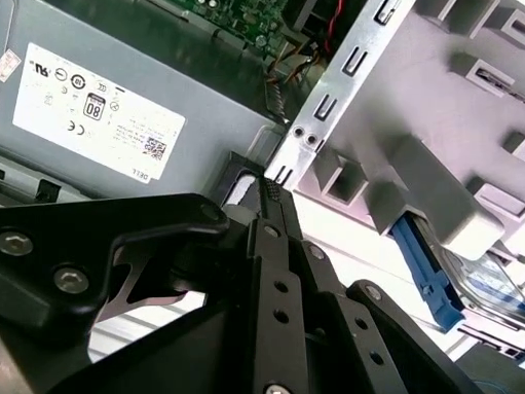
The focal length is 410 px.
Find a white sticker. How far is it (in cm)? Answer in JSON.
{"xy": [67, 105], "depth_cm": 19.6}
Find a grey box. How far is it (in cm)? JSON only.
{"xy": [108, 31], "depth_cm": 18.2}
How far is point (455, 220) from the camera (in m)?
0.24
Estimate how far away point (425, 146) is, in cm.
33.2
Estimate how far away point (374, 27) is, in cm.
16.0
